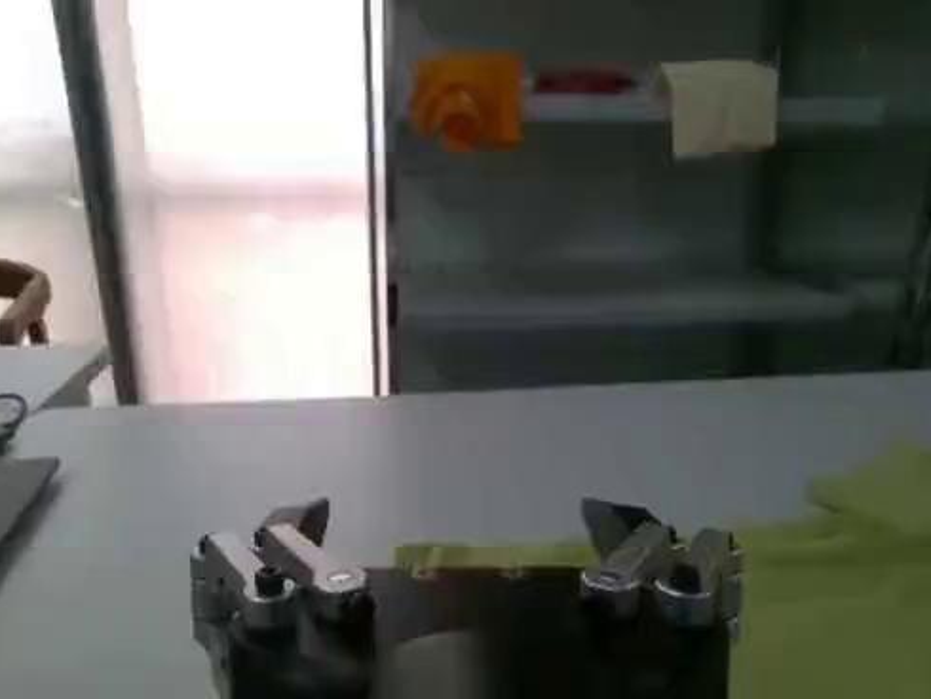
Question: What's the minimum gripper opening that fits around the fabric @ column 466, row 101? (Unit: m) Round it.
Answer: 0.18 m.

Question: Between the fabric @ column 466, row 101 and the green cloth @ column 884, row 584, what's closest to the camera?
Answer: The green cloth.

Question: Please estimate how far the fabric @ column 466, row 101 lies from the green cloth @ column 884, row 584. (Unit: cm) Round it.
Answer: 88 cm.

